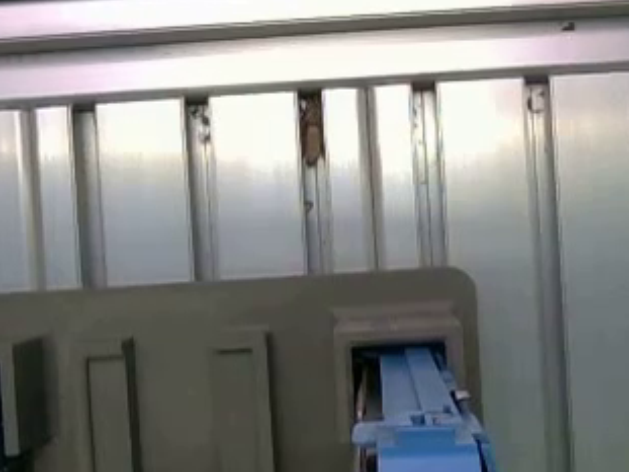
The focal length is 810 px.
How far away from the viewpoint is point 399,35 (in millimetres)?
281

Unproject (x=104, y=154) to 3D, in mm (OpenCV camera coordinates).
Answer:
(-74, -29, 289)

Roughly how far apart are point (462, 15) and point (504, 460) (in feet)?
0.515

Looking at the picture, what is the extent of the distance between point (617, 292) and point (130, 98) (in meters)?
0.186

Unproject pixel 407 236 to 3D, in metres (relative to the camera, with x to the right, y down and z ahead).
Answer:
(0.033, 0.000, 0.282)

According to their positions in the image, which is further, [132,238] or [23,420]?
[132,238]

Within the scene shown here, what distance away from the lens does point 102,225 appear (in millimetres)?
292

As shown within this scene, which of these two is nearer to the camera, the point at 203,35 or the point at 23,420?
the point at 23,420

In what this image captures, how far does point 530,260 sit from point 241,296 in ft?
0.332

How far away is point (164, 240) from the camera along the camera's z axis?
288 millimetres

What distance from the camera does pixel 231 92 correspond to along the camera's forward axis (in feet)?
0.936

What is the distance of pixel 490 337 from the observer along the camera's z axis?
0.918 feet

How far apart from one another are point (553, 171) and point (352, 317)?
8.9 centimetres

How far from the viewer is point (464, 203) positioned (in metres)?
0.280

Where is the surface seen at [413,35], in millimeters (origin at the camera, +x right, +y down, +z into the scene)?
(35, -71, 281)

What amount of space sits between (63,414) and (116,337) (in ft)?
0.109

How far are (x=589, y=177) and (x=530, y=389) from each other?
78mm

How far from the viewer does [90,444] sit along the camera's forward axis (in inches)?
10.76

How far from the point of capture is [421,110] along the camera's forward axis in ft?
0.927

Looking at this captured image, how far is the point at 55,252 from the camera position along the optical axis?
0.291 meters
